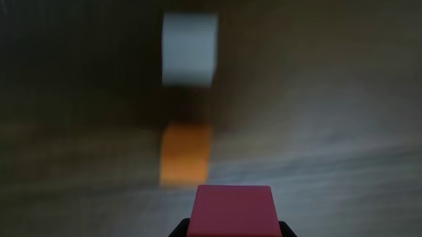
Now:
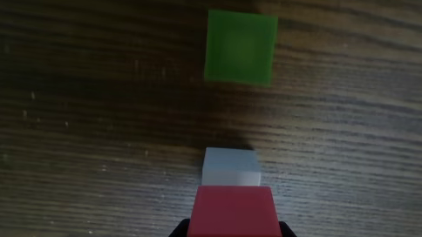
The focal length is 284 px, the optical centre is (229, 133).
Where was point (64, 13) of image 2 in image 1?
out of view
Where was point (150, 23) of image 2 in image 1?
out of view
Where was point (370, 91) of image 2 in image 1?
out of view
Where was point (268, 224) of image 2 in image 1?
on the gripper
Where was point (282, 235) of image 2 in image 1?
on the gripper
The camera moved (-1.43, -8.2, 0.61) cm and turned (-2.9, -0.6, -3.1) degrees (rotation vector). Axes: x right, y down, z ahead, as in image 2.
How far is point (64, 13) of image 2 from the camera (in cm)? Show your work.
In image 1: out of view, so can't triangulate
Estimated depth: about 12.7 cm
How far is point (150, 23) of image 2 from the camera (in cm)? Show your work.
In image 1: out of view, so can't triangulate
Estimated depth: about 12.9 cm
